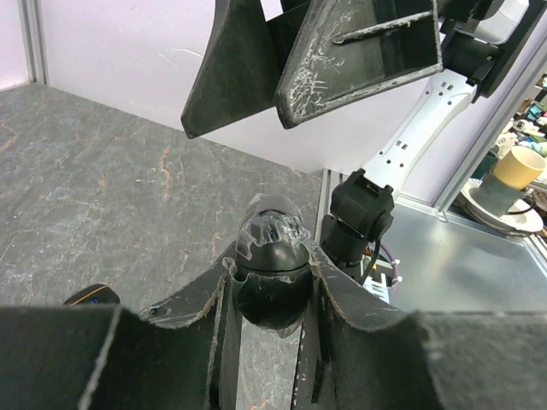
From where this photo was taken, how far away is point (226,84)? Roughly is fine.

Somewhere near 19cm.

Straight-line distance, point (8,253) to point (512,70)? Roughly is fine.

Around 87cm, point to point.

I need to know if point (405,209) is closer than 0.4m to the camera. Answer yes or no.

no

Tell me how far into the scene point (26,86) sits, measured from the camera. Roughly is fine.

Roughly 74cm from the viewpoint.

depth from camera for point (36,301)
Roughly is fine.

Depth: 36cm.

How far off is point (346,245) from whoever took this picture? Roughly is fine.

Somewhere near 51cm.

